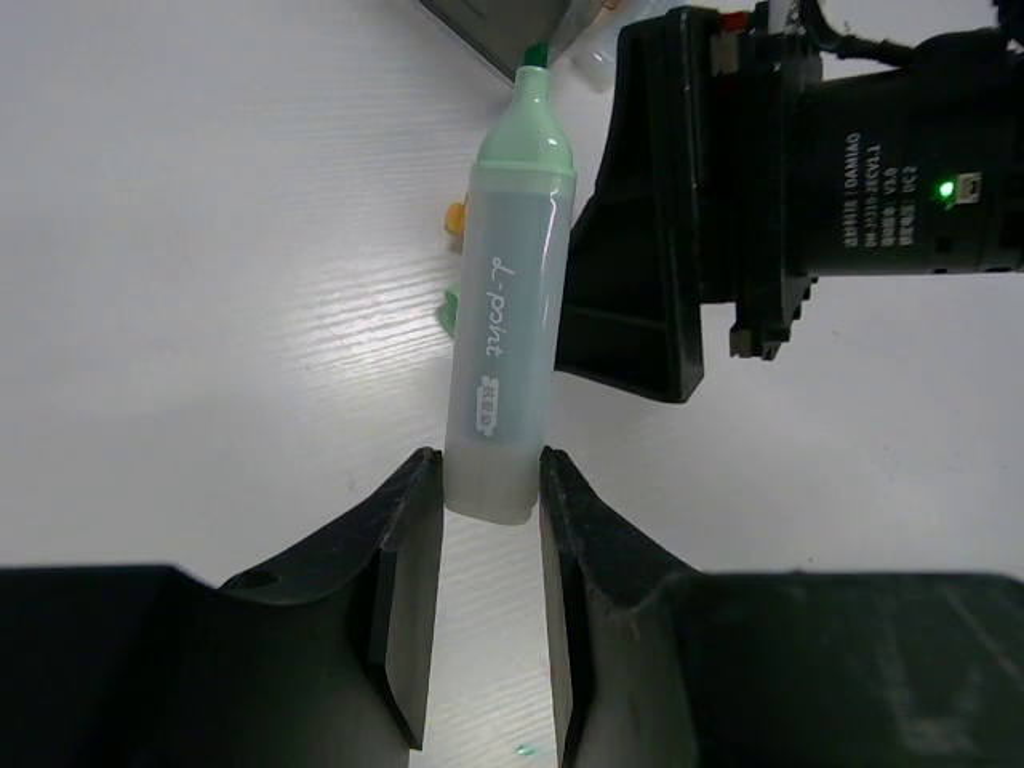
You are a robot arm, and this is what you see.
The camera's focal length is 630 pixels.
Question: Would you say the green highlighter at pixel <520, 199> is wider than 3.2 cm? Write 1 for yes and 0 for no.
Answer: 0

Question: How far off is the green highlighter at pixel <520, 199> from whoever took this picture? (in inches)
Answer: 5.0

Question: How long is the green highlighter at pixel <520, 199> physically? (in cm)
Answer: 10.1

